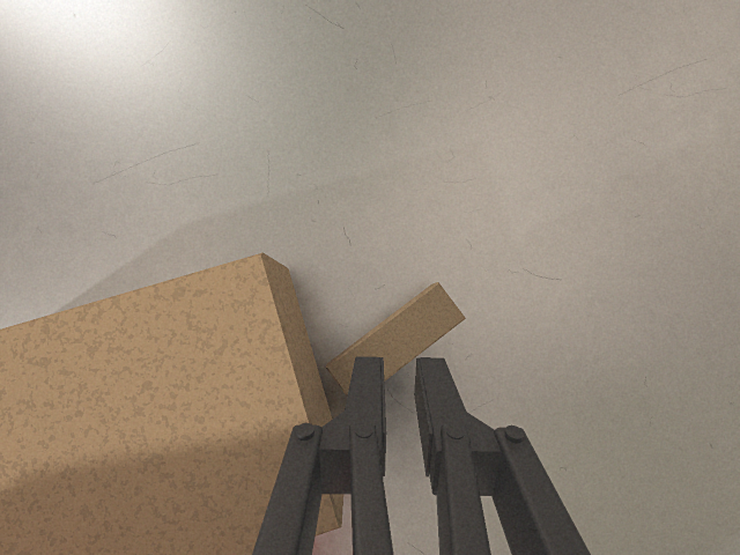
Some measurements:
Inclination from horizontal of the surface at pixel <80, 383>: 0°
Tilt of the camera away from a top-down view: 5°
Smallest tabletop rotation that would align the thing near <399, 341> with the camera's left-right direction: 37°
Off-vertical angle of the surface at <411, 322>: 90°
